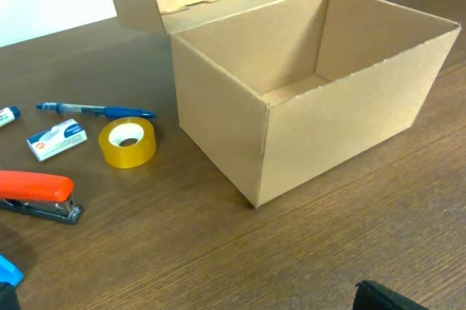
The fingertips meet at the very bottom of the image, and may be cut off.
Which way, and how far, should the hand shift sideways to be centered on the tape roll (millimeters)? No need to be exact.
60 left

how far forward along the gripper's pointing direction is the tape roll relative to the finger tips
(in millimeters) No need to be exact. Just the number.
241

